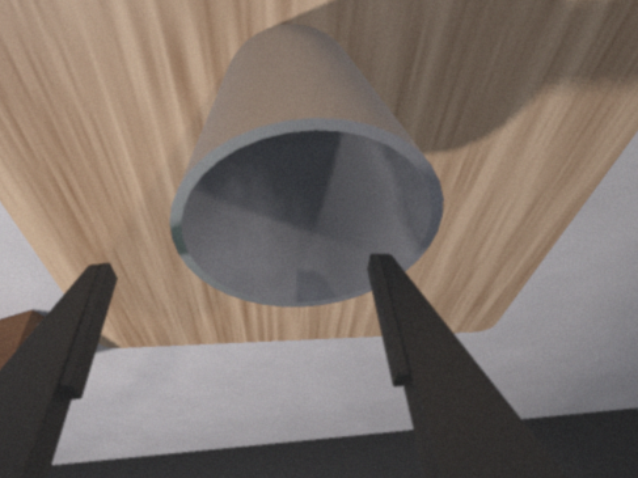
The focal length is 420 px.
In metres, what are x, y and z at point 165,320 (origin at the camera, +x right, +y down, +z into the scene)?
(-0.107, 0.057, 0.283)

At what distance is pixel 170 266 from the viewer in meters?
0.240

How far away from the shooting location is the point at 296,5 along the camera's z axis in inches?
5.60

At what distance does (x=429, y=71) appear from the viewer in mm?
167

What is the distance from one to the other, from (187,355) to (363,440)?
32.8 cm

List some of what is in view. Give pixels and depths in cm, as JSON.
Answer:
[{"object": "cup", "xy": [300, 183], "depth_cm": 16.8}]

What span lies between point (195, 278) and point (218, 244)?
128mm

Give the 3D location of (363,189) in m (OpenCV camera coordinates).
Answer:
(0.016, -0.018, 0.152)

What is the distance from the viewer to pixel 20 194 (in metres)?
0.188

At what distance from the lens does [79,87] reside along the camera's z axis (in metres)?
0.153

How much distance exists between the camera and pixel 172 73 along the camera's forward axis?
154 mm

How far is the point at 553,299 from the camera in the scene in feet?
1.026

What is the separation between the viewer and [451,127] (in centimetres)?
18.9
